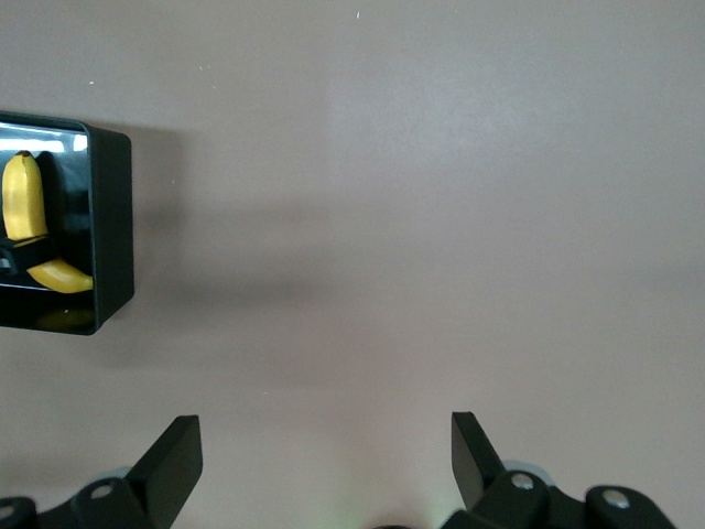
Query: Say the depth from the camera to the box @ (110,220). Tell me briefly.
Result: 49.5 centimeters.
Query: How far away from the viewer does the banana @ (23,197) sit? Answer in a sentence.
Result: The depth is 50.9 centimeters.
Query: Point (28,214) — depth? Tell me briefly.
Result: Depth: 51.3 centimeters.
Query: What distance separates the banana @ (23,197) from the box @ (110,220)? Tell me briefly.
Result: Around 11.8 centimeters.
